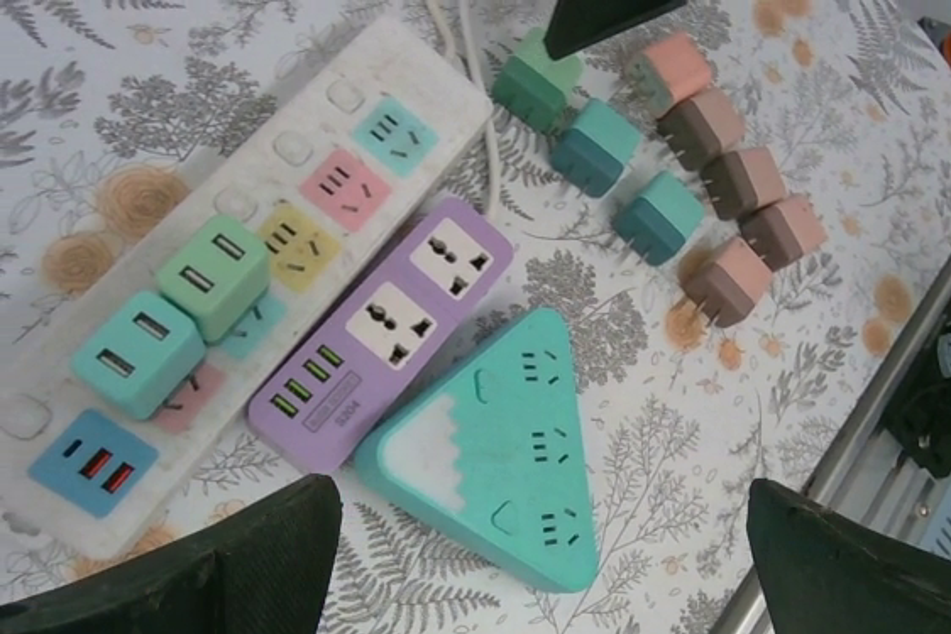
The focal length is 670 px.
Which direction, right or left, should a viewer glance to move from the teal cube plug at <134, 354> over to the purple strip at <381, 330> in this picture?
Right.
Going to the purple strip at <381, 330> after the light green plug at <212, 276>, would the gripper head left or right?
Right.
To keep clear of the teal cube plug at <134, 354>, should the operator jog the gripper to the right or left, as seen in the camera image?
Right.
If the picture were flipped upside down, would the light green plug at <212, 276> be above the teal triangular strip at <510, 447>?
No.
Taking x to grow rightward, would the offset dx = x_centre - x_object for the light green plug at <212, 276> be negative or positive?
Positive.
